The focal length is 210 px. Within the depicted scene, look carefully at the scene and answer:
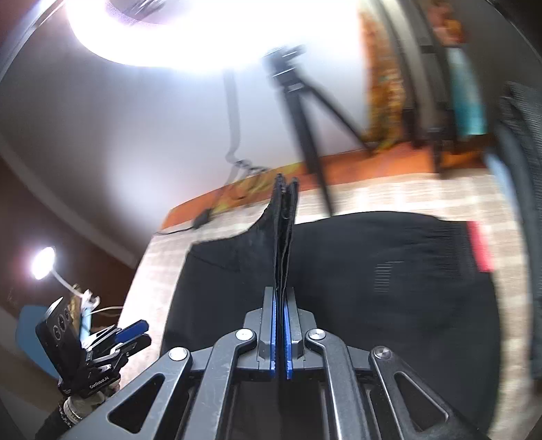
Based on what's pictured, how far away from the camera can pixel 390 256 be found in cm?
17.2

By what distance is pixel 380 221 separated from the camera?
199mm

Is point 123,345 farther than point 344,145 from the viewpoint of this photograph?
No

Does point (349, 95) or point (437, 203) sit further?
point (349, 95)

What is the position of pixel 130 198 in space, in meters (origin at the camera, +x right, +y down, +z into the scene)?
(-0.458, -0.080, 0.585)

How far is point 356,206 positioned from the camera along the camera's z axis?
0.236 metres

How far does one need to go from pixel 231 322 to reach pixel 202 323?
5.2 cm

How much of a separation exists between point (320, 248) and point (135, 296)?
45.3 centimetres

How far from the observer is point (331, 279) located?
191 mm

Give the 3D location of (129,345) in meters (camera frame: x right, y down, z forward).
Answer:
(-0.176, 0.149, 0.183)

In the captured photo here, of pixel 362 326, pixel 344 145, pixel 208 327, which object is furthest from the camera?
pixel 344 145

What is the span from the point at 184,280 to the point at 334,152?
1.040 ft

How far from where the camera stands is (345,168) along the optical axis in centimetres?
28.5

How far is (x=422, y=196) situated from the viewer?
0.192 m

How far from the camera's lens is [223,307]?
9.66 inches

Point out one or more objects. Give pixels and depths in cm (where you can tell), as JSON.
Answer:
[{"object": "pants", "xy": [285, 235]}, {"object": "garment", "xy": [377, 284], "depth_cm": 16.3}, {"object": "small lamp", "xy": [43, 263]}]

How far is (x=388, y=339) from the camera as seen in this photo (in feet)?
0.420

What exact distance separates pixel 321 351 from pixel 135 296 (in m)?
0.510
